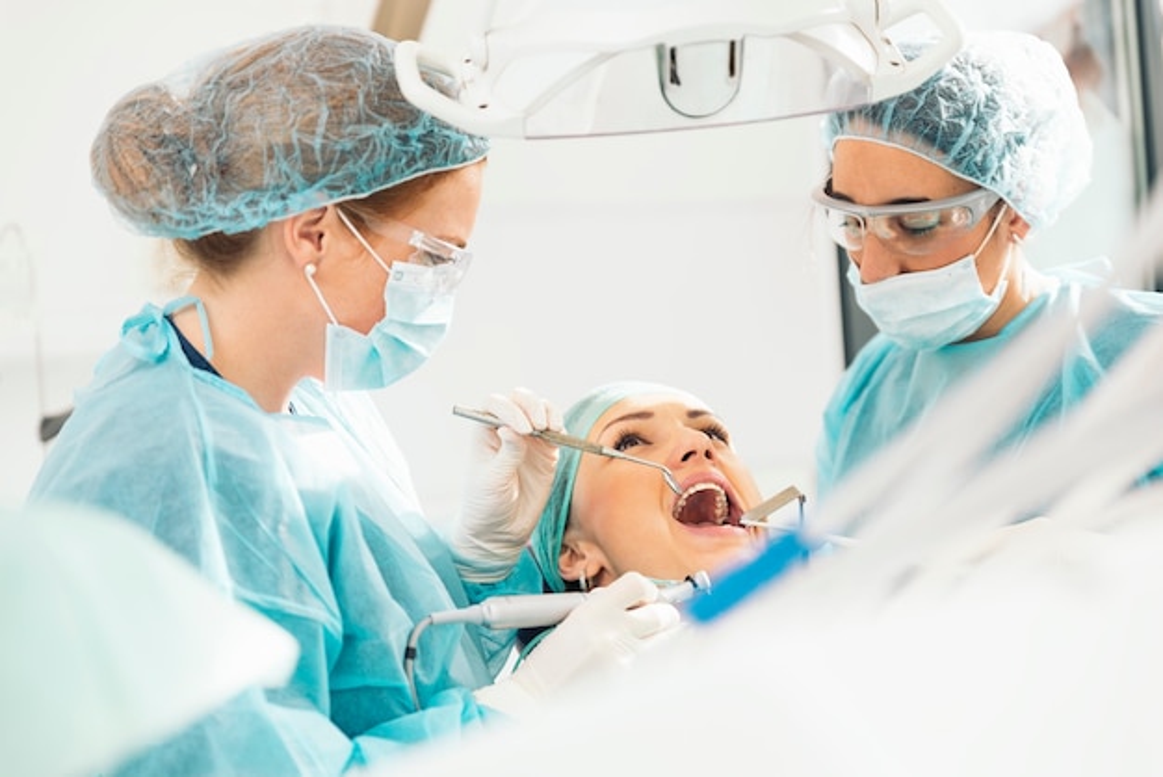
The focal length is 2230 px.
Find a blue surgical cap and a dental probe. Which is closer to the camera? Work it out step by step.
Blue surgical cap: at (268, 136), depth: about 142.4 cm
Dental probe: at (571, 443), depth: about 156.9 cm
Compare the depths: 142.4 < 156.9
Closer to the camera: blue surgical cap
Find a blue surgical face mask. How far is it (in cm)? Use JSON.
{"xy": [396, 328], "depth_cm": 148.9}
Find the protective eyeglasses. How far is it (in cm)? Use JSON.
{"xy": [905, 220], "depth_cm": 165.3}
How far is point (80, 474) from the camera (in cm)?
131.2
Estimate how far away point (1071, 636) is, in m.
0.863
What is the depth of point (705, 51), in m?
1.330
